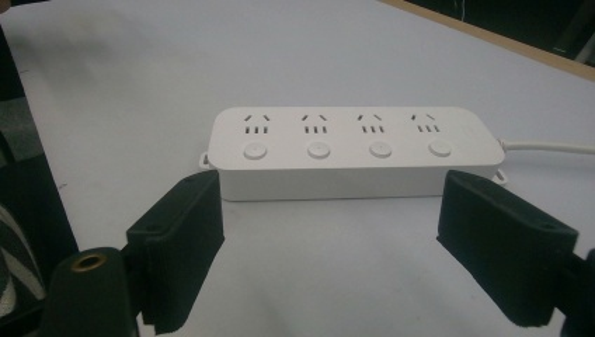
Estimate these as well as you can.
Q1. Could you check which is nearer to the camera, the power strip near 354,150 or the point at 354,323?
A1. The closer one is the point at 354,323.

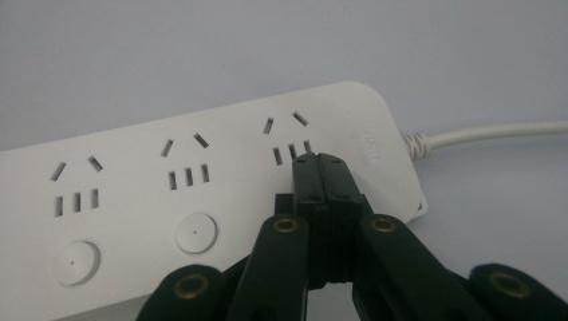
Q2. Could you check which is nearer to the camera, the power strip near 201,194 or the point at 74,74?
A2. The closer one is the power strip near 201,194.

